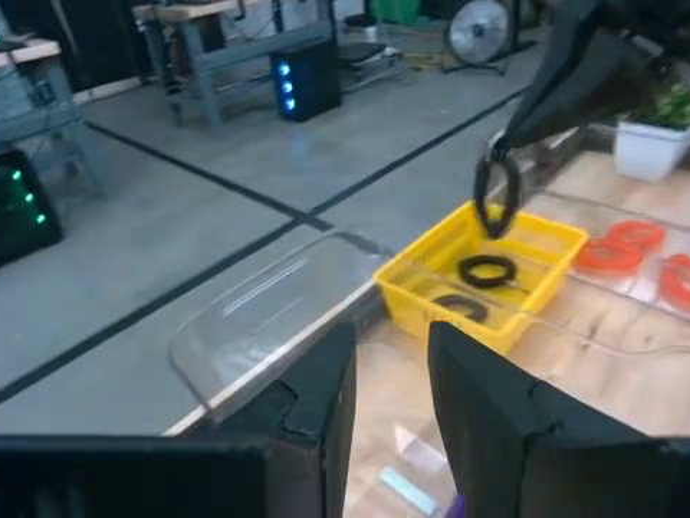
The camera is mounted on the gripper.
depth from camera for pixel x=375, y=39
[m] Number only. 5.04
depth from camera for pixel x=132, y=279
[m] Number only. 2.08
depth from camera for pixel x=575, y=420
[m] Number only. 0.06
